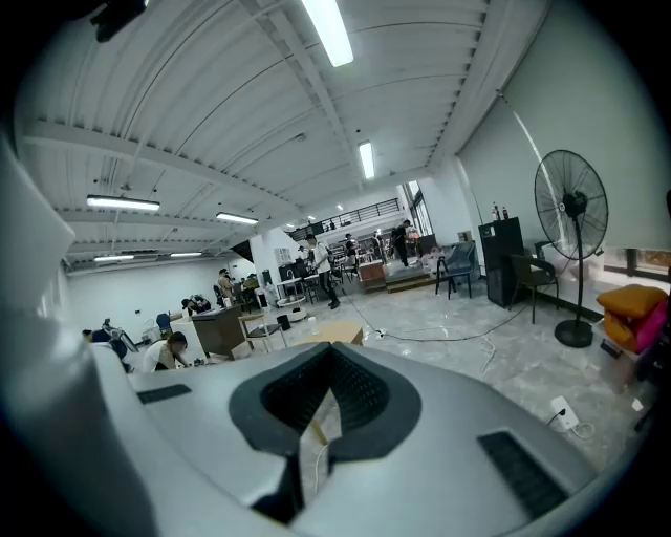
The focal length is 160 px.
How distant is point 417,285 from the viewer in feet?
11.13

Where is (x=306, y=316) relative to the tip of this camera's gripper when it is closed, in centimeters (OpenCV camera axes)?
(-56.7, 108.3, 325.9)

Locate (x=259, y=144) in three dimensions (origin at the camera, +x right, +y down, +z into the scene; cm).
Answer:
(-101.3, -166.3, 177.3)

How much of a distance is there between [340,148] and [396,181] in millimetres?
2053

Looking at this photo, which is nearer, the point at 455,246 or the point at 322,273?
the point at 455,246

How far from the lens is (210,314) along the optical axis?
183.3cm

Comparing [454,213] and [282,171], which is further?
[454,213]

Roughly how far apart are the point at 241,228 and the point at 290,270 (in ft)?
6.62

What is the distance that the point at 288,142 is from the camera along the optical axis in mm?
1913

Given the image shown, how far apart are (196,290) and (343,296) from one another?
486.9 cm

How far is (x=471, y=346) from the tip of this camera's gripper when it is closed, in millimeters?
1752

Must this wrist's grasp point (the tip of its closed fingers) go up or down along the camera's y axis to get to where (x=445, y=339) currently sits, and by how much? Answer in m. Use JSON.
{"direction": "down", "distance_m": 0.720}

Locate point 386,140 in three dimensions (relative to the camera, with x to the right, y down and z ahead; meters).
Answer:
(0.939, -2.185, 2.294)

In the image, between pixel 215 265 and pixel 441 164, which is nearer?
pixel 441 164

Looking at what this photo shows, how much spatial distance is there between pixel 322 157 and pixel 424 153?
2322 millimetres

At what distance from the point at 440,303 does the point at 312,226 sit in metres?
4.24

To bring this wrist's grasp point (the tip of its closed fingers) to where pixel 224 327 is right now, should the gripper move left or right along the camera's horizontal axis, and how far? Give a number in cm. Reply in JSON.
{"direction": "left", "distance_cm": 149.6}

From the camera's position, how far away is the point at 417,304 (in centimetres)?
244.7

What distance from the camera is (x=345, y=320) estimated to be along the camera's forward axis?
8.759 feet

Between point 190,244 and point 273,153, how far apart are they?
4.51 m

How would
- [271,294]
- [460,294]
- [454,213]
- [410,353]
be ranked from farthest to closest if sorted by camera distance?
[271,294] → [454,213] → [460,294] → [410,353]

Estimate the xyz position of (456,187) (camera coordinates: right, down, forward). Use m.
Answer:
(2.530, -1.580, 2.577)

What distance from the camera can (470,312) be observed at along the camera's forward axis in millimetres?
1634

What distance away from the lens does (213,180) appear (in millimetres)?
1893

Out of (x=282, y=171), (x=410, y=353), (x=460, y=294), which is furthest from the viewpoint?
(x=282, y=171)

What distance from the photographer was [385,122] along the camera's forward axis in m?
1.85

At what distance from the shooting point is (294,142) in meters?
1.94
